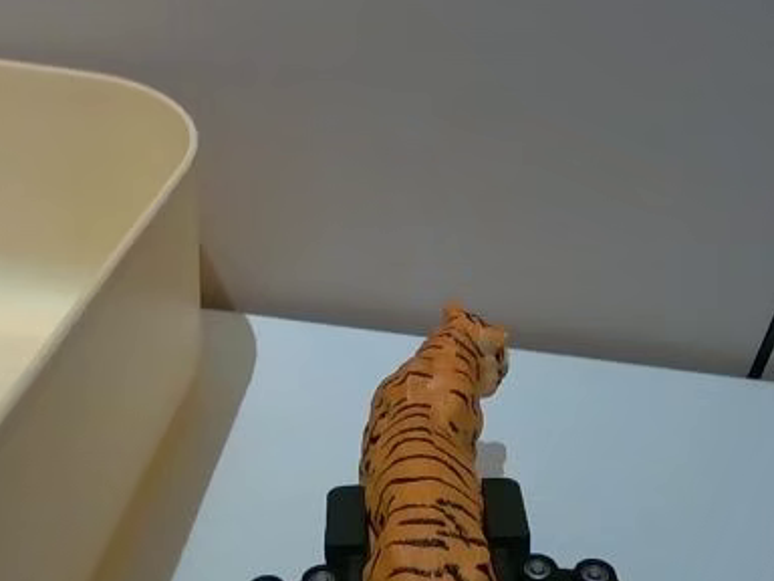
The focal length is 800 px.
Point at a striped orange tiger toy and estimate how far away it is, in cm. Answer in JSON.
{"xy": [428, 460], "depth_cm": 16.3}
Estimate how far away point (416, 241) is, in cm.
27.7
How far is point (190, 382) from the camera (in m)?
0.241
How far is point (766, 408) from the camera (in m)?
0.270
